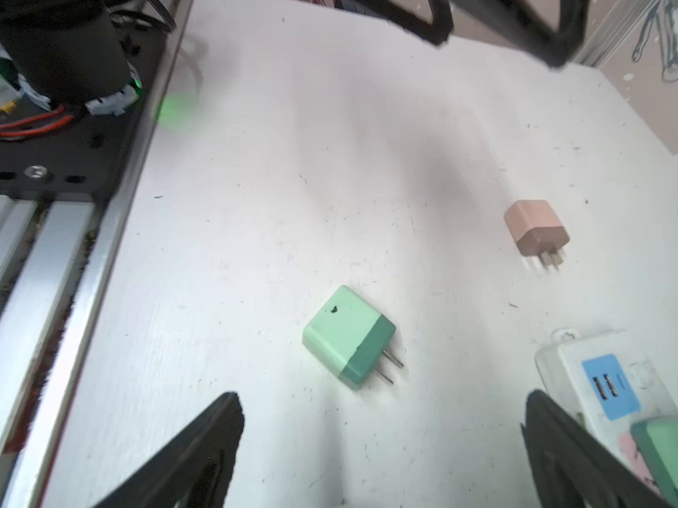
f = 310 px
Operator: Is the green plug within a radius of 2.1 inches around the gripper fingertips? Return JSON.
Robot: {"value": false}
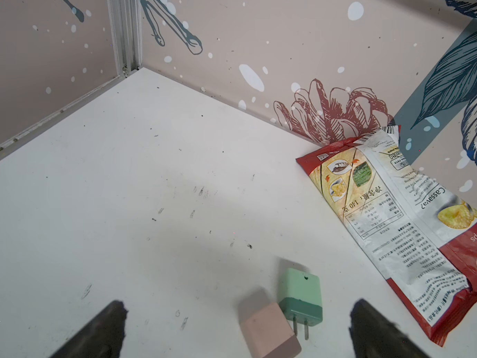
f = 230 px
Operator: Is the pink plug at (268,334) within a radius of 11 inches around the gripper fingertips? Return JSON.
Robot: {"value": true}
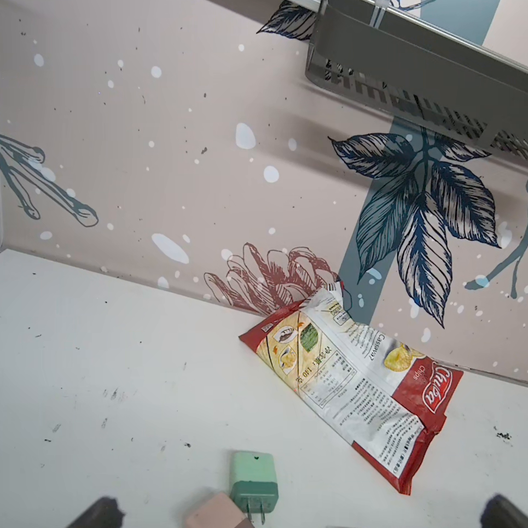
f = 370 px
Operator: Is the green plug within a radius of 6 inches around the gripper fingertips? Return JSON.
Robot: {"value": false}
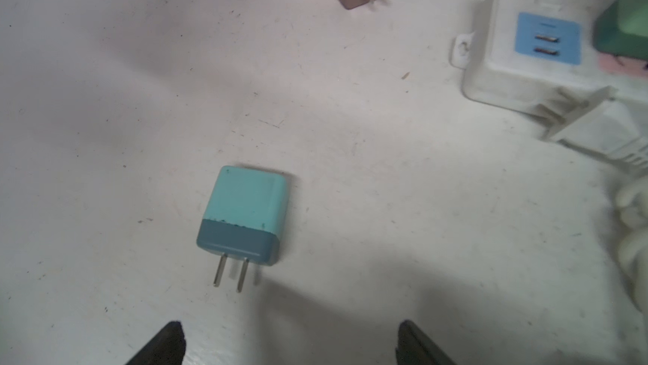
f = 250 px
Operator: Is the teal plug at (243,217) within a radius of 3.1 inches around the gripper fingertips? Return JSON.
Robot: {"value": true}
